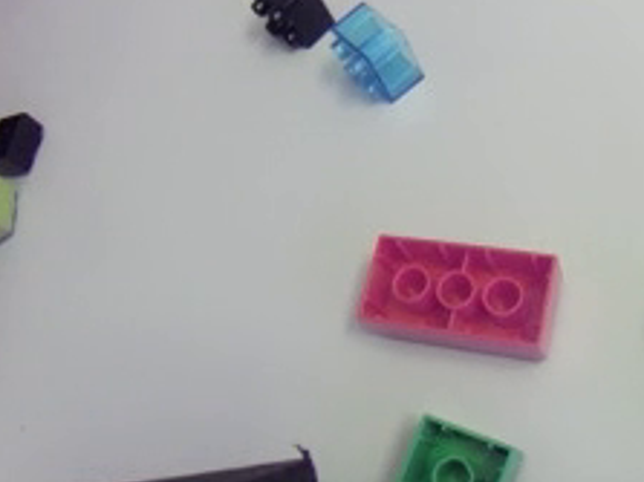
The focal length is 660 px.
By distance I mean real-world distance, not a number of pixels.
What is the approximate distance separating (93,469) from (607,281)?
0.23 m

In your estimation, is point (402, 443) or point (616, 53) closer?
point (402, 443)

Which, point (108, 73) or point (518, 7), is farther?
point (108, 73)

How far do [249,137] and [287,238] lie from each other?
6.2 centimetres

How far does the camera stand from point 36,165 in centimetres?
38.7

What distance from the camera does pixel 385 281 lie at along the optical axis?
23.0 cm

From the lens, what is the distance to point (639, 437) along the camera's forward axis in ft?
0.61

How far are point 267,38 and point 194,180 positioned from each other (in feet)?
0.27

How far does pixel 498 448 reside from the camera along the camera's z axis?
0.617 feet

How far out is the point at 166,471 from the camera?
0.853ft

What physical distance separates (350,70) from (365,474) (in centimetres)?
17.0

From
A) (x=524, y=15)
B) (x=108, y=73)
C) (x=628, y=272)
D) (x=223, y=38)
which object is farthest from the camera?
(x=108, y=73)

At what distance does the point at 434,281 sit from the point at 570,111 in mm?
90

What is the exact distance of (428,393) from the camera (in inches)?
8.78

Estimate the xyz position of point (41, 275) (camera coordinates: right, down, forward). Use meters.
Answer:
(-0.158, 0.015, 0.343)

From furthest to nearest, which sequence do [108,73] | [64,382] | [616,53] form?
[108,73] → [64,382] → [616,53]

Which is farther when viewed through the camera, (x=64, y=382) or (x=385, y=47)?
(x=64, y=382)

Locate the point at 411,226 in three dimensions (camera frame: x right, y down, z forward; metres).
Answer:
(0.034, -0.006, 0.252)

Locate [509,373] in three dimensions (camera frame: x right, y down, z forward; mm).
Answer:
(63, 45, 213)

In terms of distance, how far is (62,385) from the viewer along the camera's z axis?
1.003 ft

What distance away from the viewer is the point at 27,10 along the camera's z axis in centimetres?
49.7

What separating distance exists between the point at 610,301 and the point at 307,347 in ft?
0.38

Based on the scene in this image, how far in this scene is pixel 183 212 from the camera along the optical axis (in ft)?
1.01
